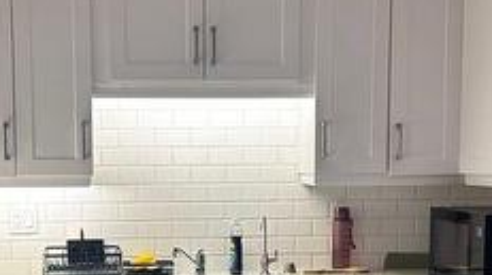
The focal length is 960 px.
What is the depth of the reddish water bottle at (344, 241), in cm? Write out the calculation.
Opposite edges: (343, 205), (343, 269)
Actual size ~ 27.9 cm
Size in pixels = 269 - 205 = 64 px
Depth = focal length * actual size / size in pixels = 960 * 27.9 / 64 = 418.5 cm
